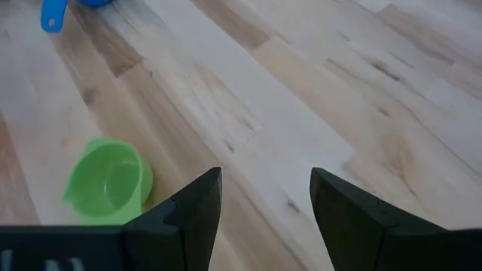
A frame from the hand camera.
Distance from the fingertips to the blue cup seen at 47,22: 34.4 centimetres.
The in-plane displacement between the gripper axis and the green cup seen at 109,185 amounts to 13.6 centimetres to the left and 6.5 centimetres down.
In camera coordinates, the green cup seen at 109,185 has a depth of 22.6 centimetres.
